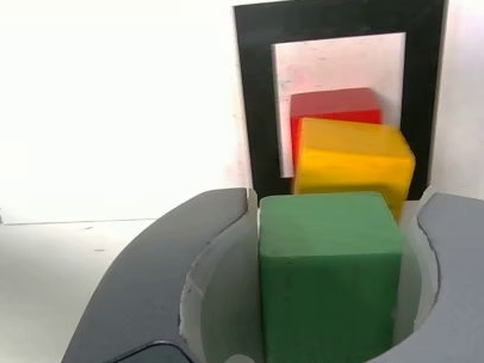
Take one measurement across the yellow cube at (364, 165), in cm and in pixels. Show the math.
Real size ≈ 4.1 cm
Endpoints: (299, 149), (412, 177)
Size in pixels = sqrt((412 - 299)^2 + (177 - 149)^2) = 116 px
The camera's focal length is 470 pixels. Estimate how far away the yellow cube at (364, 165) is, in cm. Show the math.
Depth = focal length * real size / size in pixels = 470 * 4.1 / 116 = 16.6 cm
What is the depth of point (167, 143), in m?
0.255
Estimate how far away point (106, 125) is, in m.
0.252
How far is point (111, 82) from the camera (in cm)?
24.0
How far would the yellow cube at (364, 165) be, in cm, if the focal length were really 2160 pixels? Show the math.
Depth = focal length * real size / size in pixels = 2160 * 4.1 / 116 = 76.3 cm
